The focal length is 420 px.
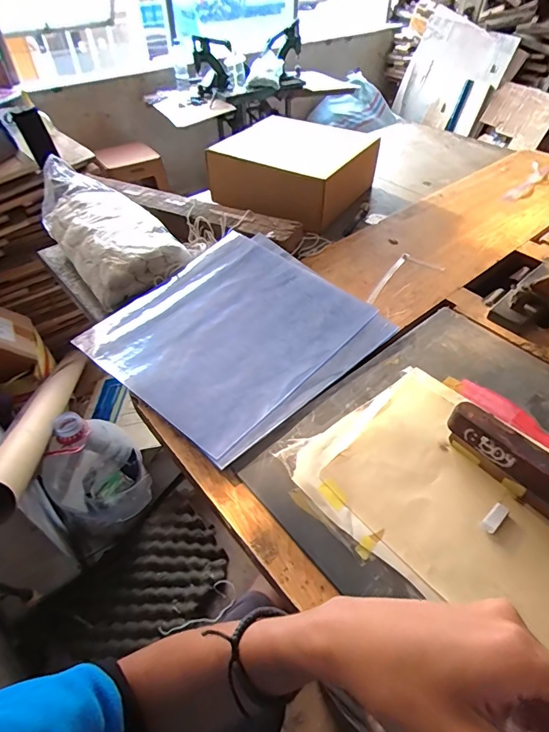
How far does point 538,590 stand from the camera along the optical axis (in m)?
0.35

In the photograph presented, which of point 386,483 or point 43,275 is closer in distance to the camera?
point 386,483

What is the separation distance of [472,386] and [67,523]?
3.976ft

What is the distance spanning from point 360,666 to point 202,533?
1.10m

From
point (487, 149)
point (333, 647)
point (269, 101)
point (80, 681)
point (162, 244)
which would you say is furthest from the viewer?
point (269, 101)

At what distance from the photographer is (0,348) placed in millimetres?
1265

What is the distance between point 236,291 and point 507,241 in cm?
49.9

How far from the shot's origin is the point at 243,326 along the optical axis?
56.2cm

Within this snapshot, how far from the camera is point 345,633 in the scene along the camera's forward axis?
21.8 centimetres

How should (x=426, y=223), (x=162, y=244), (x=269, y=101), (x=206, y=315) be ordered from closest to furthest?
(x=206, y=315), (x=162, y=244), (x=426, y=223), (x=269, y=101)

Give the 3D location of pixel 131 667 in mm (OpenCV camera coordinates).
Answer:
(-117, 247, 342)

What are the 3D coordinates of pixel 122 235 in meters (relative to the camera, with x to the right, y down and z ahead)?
(-0.240, -0.207, 0.658)

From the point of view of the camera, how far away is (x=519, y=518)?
388mm

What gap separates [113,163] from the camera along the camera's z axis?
2015 mm

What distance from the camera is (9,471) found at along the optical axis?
75.2cm

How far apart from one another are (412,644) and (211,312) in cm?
47.0

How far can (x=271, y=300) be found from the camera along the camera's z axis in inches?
22.98

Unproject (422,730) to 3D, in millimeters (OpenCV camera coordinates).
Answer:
(66, 162, 186)

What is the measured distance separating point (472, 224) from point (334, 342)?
442mm

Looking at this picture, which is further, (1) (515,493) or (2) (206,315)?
(2) (206,315)

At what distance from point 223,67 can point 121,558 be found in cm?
241.2

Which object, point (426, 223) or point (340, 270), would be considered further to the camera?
point (426, 223)

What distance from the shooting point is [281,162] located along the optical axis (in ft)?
3.26
